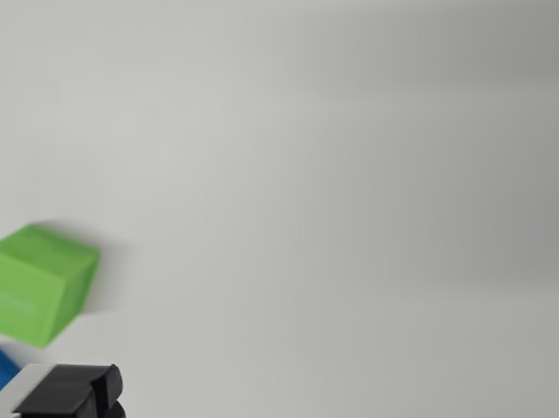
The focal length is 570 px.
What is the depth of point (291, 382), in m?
0.448
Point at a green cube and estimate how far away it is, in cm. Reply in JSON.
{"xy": [39, 282], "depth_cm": 36.5}
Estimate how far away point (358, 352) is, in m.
0.441
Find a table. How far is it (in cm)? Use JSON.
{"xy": [422, 186], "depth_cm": 40.3}
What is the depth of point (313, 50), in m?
0.376
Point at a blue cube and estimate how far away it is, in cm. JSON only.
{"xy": [2, 367], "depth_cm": 43.0}
